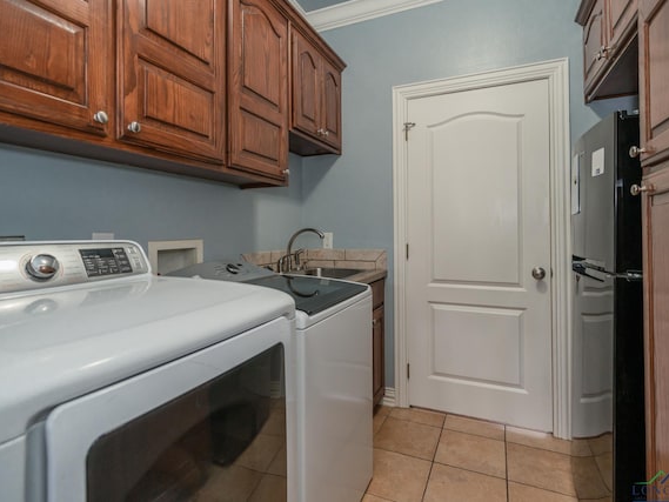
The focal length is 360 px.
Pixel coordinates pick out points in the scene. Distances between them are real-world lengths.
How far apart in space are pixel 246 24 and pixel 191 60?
0.42 meters

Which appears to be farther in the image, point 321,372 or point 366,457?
point 366,457

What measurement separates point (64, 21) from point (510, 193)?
212 centimetres

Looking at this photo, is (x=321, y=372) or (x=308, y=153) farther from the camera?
(x=308, y=153)

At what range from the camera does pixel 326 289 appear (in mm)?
1358

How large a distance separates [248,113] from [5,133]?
2.77 ft

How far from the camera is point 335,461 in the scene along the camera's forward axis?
1276mm

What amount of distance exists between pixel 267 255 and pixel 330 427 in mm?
1259

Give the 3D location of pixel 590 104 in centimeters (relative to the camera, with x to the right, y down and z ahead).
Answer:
(139, -80, 195)

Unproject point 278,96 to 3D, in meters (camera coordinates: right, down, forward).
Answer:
(-0.28, -0.76, 1.79)

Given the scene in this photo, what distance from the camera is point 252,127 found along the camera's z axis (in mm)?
1607

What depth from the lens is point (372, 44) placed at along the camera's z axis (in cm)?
243

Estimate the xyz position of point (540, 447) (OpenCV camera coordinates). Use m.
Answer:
(1.12, 1.07, 1.95)

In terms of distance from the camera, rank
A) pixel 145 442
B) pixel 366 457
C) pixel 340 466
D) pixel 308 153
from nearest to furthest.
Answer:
pixel 145 442 → pixel 340 466 → pixel 366 457 → pixel 308 153

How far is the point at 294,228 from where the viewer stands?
2574 mm

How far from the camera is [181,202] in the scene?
168 centimetres

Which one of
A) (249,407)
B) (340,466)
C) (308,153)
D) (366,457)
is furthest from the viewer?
(308,153)

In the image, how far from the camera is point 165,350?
560mm

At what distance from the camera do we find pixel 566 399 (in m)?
2.03

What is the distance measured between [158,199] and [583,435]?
6.59 feet

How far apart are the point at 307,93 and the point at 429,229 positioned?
1110 millimetres

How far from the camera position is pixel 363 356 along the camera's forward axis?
153 cm

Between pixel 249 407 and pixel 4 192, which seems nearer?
pixel 249 407
